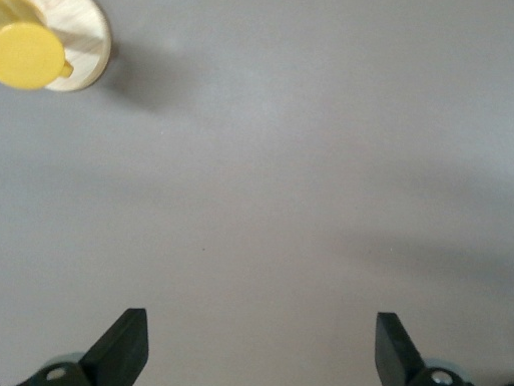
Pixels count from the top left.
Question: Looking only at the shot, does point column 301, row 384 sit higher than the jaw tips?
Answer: No.

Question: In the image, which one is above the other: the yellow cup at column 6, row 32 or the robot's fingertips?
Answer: The yellow cup at column 6, row 32 appears above the robot's fingertips in the image.

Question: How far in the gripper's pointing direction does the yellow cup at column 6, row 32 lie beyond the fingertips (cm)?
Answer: 19.2 cm along the approach axis.

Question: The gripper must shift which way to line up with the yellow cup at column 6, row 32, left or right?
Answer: It's left for the yellow cup at column 6, row 32.

